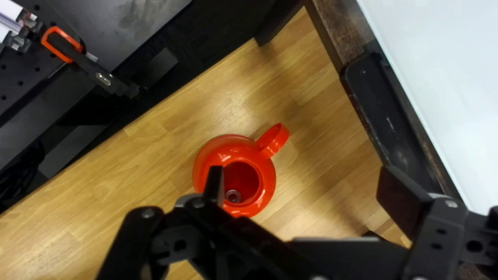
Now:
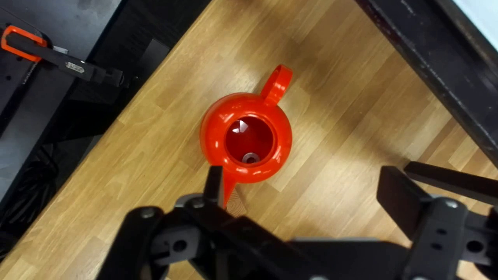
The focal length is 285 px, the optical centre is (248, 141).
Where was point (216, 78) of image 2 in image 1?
[222, 117]
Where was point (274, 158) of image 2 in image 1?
[255, 203]
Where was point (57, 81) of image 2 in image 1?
[79, 83]
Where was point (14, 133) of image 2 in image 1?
[25, 119]
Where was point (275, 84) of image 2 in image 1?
[273, 141]
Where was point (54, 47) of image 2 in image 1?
[87, 53]
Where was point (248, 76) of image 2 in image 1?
[249, 121]
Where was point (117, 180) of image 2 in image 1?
[106, 184]
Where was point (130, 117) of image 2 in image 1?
[136, 131]
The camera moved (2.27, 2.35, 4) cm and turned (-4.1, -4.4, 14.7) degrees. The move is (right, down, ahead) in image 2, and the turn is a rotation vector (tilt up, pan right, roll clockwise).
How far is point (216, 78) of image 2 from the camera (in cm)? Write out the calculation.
Same point in image 1: (222, 117)
Lens distortion: small
Without the rotation = (222, 117) rotated by (4.1, 4.4, -14.7) degrees = (236, 101)
Parallax in y = 101 - 78 = 23 px
Pixels from centre = 101 - 141 = -40 px
Depth = (focal length * move down - pixels from centre * move ahead) / parallax = (285 * 2.35 - (-40) * 4) / 23 = (669.75 - (-160)) / 23 = 829.75 / 23 = 36.1 cm
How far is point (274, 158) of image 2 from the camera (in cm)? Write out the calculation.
Same point in image 1: (255, 203)
Lens distortion: small
Without the rotation = (255, 203) rotated by (4.1, 4.4, -14.7) degrees = (289, 176)
Parallax in y = 176 - 158 = 18 px
Pixels from centre = 176 - 141 = 35 px
Depth = (focal length * move down - pixels from centre * move ahead) / parallax = (285 * 2.35 - 35 * 4) / 18 = (669.75 - 140) / 18 = 529.75 / 18 = 29.4 cm
